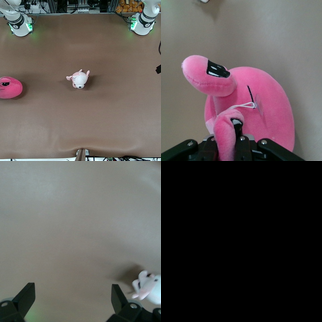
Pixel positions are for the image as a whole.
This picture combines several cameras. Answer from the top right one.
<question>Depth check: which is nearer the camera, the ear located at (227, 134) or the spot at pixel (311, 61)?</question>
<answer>the ear located at (227, 134)</answer>
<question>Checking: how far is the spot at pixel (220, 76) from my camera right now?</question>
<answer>16.9 centimeters</answer>
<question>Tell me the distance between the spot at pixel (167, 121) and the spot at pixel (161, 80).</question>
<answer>16.7 centimeters</answer>
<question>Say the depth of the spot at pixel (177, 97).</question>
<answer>44.7 centimeters</answer>
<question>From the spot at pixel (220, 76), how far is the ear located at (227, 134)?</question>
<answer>7.8 centimeters</answer>
